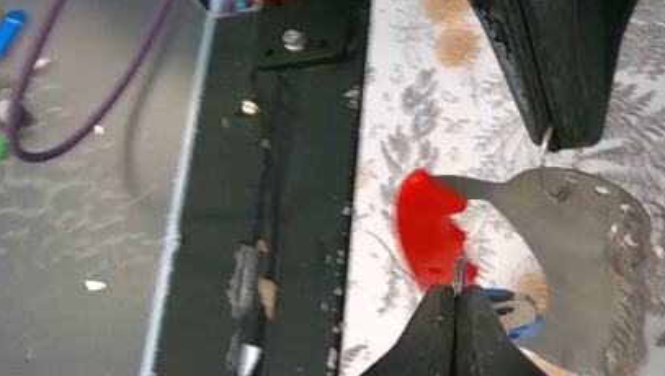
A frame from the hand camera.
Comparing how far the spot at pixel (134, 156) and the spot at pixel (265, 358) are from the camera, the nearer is the spot at pixel (265, 358).
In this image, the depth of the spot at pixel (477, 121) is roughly 42 cm.
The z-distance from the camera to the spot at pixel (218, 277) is 45 cm.
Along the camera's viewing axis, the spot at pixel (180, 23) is 55 cm out.
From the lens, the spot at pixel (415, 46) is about 46 cm away.
